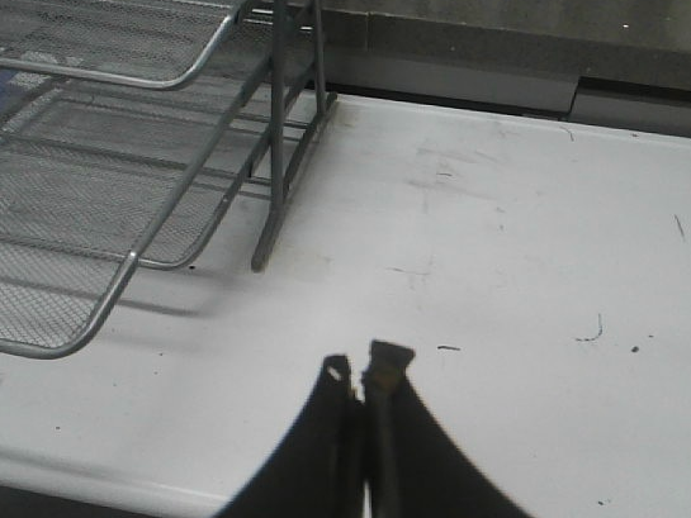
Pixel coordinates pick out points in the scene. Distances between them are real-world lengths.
est. distance the point at (681, 266) to the point at (454, 89): 0.289m
foreground pick, the point at (373, 180) vs the point at (46, 419): the point at (46, 419)
deeper object, the point at (681, 266) vs the point at (454, 89): the point at (454, 89)
